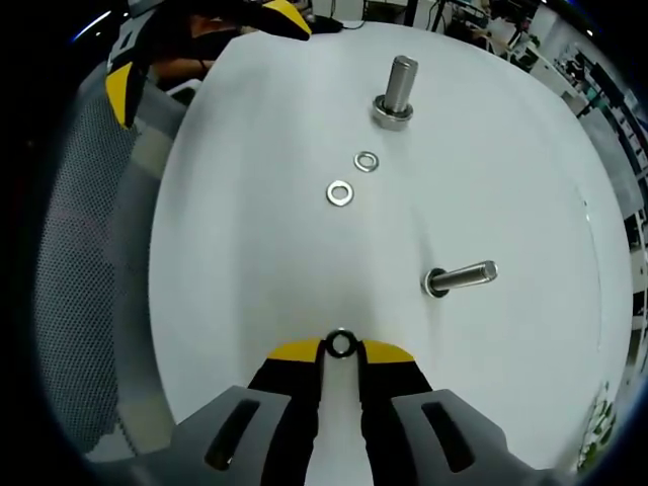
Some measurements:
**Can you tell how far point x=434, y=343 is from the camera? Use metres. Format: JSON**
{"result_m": 0.121}

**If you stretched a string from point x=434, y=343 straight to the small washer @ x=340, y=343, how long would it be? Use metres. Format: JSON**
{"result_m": 0.063}

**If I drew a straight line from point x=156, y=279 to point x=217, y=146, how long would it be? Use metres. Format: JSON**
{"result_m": 0.132}

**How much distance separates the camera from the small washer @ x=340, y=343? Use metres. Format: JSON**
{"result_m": 0.123}

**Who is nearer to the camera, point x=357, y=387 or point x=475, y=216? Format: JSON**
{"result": "point x=357, y=387"}

